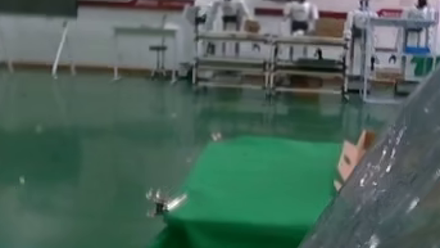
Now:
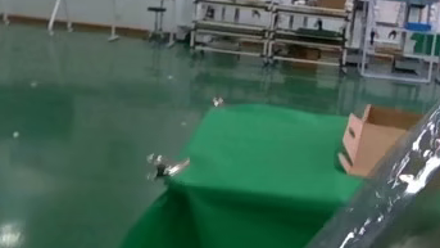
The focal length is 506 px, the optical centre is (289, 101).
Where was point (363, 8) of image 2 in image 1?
[361, 35]
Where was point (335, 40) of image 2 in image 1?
[335, 68]
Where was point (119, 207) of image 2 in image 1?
[127, 247]
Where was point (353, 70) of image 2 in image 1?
[355, 96]
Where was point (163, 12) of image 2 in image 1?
[165, 50]
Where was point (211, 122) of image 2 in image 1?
[208, 156]
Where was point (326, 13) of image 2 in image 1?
[325, 42]
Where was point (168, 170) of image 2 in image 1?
[167, 205]
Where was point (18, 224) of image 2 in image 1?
out of view
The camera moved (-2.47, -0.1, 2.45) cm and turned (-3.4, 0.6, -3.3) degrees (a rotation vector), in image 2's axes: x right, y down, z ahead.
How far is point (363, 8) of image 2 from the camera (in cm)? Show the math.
In image 1: (361, 35)
Lens distortion: small
With the camera's turn undone = (361, 35) rotated by (3.4, -0.6, 3.3) degrees = (361, 8)
Parallax in x = 361 − 363 = -2 px, too small to triangulate
Depth by eye ≈ 760.3 cm
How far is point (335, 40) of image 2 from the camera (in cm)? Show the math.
In image 1: (335, 68)
Lens distortion: small
With the camera's turn undone = (335, 68) rotated by (3.4, -0.6, 3.3) degrees = (333, 40)
Parallax in x = 333 − 335 = -2 px, too small to triangulate
Depth by eye ≈ 706.0 cm
